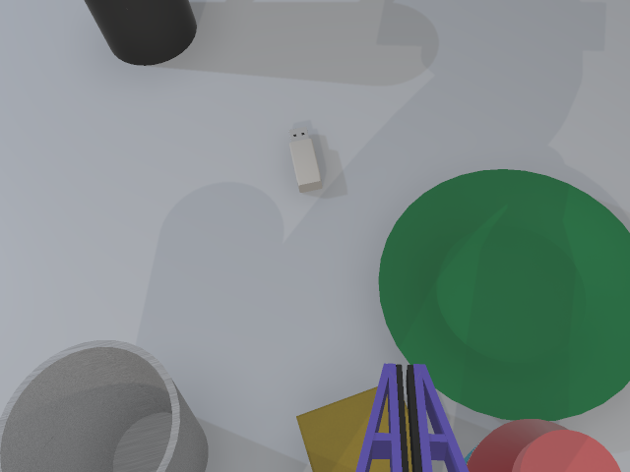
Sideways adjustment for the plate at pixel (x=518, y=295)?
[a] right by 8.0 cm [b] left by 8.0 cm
a
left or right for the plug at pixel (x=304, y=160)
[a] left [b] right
a
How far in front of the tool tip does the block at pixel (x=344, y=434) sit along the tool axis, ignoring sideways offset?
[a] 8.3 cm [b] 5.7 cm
a
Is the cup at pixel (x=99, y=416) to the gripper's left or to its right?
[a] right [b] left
b
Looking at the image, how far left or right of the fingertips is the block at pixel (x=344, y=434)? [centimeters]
left by 1.6 cm
